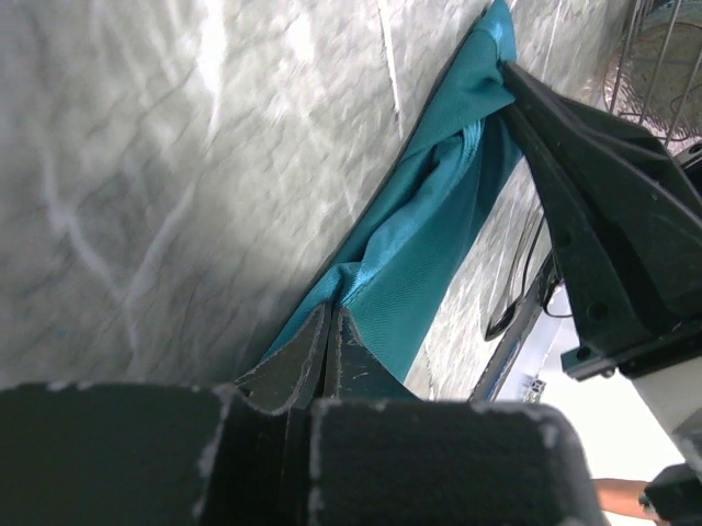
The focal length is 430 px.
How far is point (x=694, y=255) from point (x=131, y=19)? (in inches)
6.4
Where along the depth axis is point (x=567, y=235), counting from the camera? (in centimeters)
16.6
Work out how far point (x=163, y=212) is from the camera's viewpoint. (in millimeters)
94
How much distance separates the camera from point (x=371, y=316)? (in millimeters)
174
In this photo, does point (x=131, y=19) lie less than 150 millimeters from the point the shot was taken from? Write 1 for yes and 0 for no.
1
